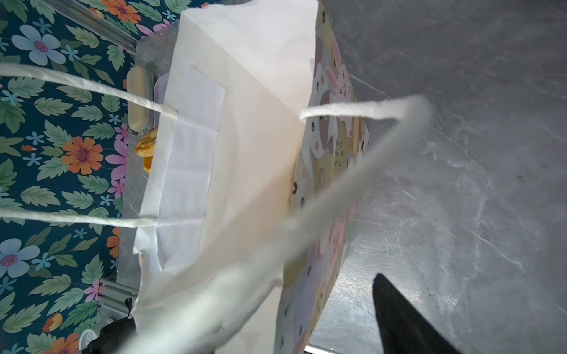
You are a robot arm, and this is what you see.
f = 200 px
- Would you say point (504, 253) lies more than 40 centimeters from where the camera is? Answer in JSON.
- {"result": false}
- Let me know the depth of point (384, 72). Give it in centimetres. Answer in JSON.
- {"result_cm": 34.3}
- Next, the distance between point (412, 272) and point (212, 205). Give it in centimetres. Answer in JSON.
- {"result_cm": 29.9}
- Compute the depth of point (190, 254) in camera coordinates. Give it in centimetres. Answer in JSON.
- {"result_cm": 17.0}
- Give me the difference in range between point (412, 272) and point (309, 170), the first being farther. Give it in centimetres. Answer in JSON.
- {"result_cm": 19.0}
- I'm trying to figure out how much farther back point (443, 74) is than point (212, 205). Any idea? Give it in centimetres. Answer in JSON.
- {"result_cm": 11.9}
